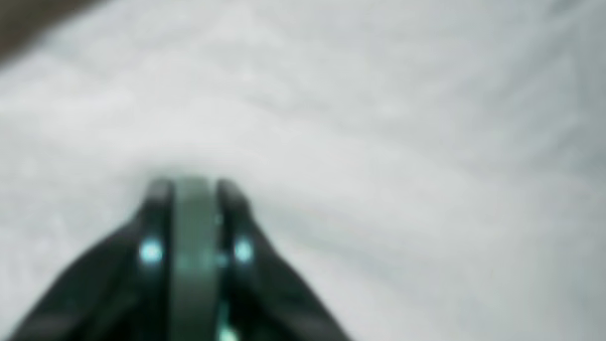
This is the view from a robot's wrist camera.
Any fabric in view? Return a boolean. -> True
